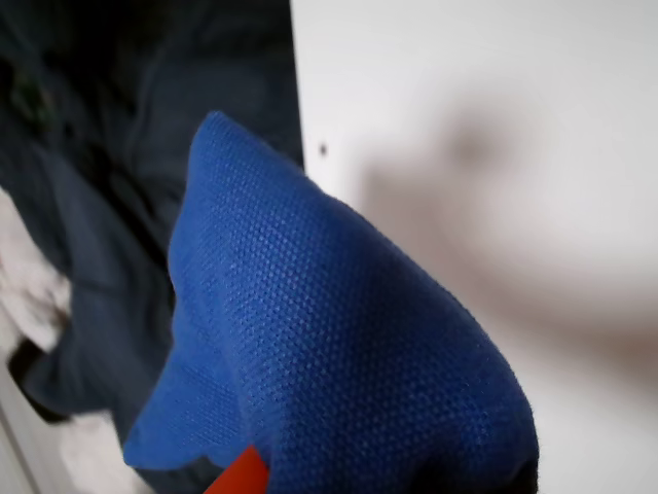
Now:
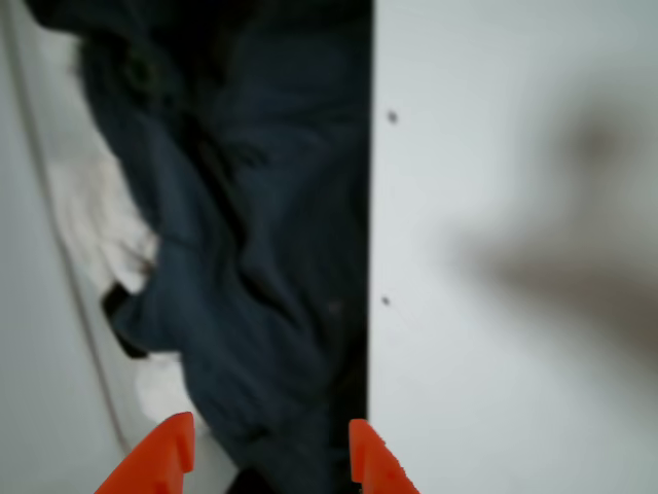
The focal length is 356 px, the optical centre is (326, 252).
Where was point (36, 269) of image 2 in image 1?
out of view
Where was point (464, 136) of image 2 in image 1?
[393, 166]
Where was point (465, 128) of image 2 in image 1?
[393, 159]
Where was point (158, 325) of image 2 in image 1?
[80, 384]
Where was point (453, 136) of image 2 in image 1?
[383, 166]
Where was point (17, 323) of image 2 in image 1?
out of view
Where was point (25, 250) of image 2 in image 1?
out of view
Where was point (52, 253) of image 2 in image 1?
out of view
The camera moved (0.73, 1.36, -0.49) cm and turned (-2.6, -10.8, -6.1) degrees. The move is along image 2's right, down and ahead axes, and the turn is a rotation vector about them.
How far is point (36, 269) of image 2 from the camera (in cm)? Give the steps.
Same point in image 1: out of view, so can't triangulate
Depth by eye ≈ 73.8 cm
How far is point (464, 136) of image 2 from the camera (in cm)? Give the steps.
Same point in image 1: (393, 166)
Lens distortion: small
Without the rotation = (393, 166) rotated by (2.6, 10.8, 6.1) degrees = (478, 155)
Disparity in y = 155 - 136 = 19 px
Pixels from centre = 155 - 252 = -97 px
Depth = (focal length · move down - pixels from centre · move ahead) / disparity = (356 · 1.36 - (-97) · (-0.49)) / 19 = (484.16 - 47.53) / 19 = 436.63 / 19 = 23.0 cm
